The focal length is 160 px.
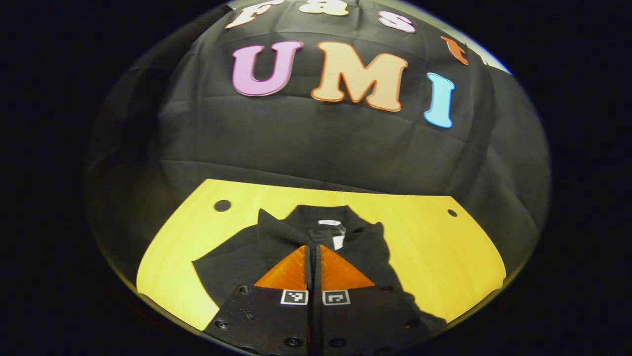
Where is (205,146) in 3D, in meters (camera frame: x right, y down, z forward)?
(-0.488, -0.169, 0.550)

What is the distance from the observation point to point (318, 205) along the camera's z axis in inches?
17.26

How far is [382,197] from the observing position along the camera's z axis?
541mm

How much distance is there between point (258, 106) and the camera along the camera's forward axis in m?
0.503

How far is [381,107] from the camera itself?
1.611 ft

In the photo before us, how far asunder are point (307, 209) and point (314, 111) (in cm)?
38.9

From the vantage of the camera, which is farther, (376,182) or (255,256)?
(376,182)

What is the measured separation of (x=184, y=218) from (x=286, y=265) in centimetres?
35.4

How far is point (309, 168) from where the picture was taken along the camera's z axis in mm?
619

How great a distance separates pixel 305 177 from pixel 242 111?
1.308 feet

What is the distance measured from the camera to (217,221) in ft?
0.987

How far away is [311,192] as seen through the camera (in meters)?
0.504

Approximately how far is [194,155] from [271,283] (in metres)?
0.752

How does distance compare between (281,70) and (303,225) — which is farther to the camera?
(281,70)

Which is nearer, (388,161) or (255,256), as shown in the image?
(255,256)

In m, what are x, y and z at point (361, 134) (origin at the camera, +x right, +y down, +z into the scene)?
(0.170, -0.193, 0.549)

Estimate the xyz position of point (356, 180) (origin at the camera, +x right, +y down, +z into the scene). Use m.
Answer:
(0.168, 0.002, 0.636)

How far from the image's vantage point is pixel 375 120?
52.0 cm

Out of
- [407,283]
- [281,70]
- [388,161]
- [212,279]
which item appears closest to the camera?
[212,279]

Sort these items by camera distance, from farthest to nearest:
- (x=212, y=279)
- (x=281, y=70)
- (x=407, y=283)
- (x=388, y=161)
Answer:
(x=388, y=161)
(x=281, y=70)
(x=407, y=283)
(x=212, y=279)

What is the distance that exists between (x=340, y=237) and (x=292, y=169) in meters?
0.385

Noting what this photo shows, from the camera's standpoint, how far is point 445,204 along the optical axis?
20.84 inches

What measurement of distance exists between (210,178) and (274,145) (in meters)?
0.369
